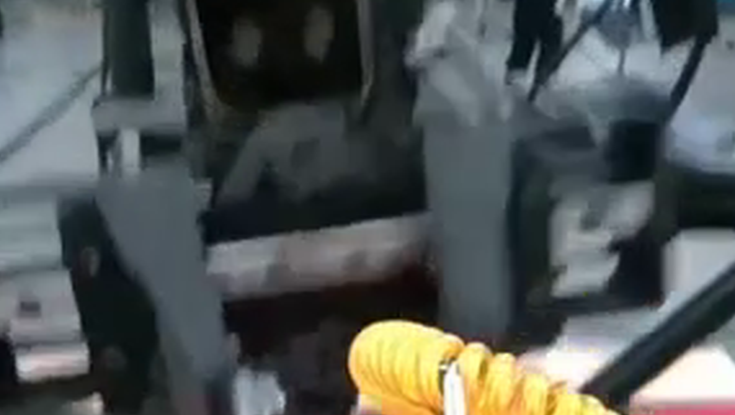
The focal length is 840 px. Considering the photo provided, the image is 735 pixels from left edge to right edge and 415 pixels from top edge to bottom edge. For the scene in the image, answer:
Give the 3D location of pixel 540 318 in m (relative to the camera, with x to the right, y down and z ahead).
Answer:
(0.042, 0.028, 0.204)

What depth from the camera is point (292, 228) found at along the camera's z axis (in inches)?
8.14

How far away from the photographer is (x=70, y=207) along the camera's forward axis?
0.19 meters

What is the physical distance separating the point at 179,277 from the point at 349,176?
0.06 meters

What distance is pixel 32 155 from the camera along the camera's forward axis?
12.804 feet

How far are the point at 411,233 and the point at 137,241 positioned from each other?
0.07 metres

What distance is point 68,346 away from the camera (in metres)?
0.21

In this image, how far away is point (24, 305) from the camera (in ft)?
0.66

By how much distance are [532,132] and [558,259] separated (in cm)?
3.4

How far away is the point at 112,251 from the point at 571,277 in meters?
0.11

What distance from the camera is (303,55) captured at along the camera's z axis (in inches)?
8.62

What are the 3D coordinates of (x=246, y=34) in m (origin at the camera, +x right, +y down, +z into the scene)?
(-0.030, -0.042, 0.214)

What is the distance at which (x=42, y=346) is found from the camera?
0.680ft

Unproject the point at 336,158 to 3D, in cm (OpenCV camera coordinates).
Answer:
(-0.8, -1.2, 21.3)

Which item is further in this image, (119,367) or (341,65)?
(341,65)

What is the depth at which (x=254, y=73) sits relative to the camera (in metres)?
0.22

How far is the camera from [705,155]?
924mm

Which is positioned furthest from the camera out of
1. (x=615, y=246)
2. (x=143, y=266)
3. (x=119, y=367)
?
(x=615, y=246)

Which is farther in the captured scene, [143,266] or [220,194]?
[220,194]

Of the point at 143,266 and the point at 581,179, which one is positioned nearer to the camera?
the point at 143,266

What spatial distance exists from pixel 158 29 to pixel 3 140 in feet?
11.61

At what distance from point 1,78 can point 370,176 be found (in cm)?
556.1

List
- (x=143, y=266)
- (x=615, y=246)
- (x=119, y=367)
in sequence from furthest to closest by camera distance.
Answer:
(x=615, y=246) → (x=119, y=367) → (x=143, y=266)
